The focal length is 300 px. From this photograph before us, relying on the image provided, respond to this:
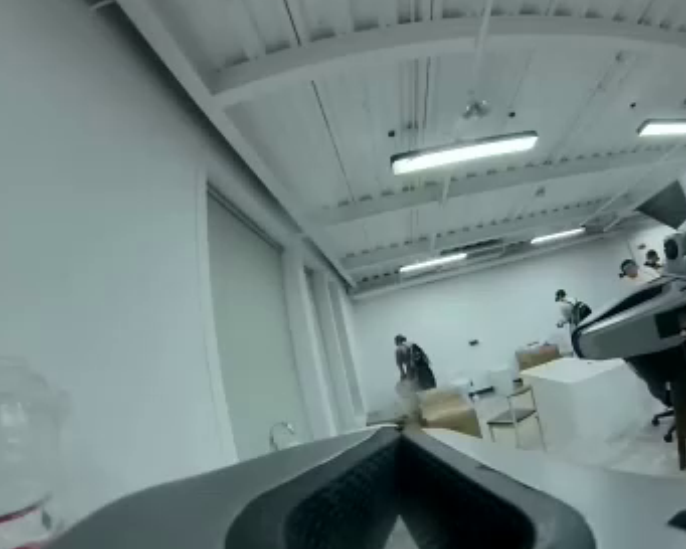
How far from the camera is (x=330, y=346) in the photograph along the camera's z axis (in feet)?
13.214

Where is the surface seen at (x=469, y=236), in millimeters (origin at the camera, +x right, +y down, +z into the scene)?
(2033, -628, 4596)

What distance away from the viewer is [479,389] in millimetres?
4568

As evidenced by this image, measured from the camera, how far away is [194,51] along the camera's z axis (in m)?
1.381

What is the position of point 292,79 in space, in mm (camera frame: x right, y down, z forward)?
(-306, -1077, 1532)

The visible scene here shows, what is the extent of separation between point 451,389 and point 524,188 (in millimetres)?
2977

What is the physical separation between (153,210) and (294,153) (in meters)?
1.532

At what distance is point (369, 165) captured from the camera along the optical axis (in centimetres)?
284.4

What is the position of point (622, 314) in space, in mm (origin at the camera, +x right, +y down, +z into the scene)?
(200, 30, 163)

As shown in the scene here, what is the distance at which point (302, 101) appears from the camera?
1967mm

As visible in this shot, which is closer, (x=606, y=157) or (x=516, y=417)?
(x=516, y=417)

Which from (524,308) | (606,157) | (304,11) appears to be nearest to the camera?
(304,11)

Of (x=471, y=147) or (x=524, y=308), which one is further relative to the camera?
(x=524, y=308)

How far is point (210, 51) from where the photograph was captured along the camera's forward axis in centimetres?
144.4

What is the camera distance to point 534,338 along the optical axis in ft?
14.806

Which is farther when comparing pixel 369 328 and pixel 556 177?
pixel 369 328

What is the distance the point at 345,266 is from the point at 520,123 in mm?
3258

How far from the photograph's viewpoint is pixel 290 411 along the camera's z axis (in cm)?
247.1

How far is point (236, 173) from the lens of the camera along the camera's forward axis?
2.221m

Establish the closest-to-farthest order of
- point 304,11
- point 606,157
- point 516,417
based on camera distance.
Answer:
point 304,11, point 516,417, point 606,157

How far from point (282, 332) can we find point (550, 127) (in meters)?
3.392

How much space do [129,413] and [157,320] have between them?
37.3 cm

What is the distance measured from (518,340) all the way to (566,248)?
196.2cm
